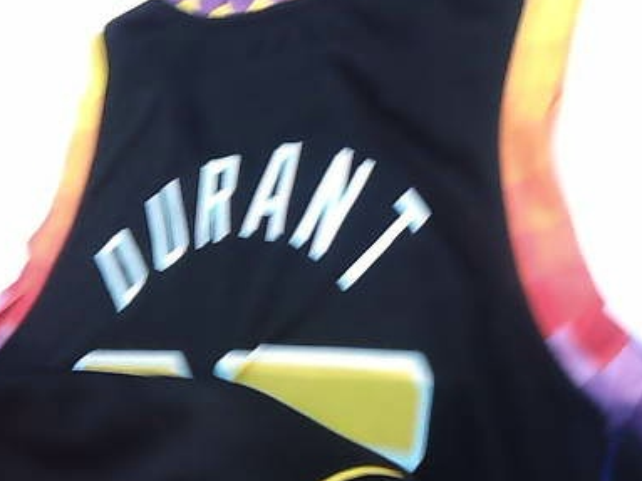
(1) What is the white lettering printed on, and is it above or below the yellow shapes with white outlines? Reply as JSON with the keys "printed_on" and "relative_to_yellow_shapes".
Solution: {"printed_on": "black jersey", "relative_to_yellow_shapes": "above"}
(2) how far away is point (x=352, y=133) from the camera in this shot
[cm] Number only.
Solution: 33.3
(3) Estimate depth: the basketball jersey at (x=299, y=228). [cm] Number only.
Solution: 33.3
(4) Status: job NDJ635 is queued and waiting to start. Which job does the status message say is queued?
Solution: Job NDJ635
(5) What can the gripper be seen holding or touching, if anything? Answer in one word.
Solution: Nothing
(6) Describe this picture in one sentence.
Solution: A slightly blurry view of a black sleeveless jersey with DURANT across it in white letters, a partly covered yellow number below, and yellow, orange, red and purple trim, against a white background.
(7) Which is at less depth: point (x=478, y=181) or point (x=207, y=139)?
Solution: point (x=478, y=181)
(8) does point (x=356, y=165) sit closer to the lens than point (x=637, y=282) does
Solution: No.
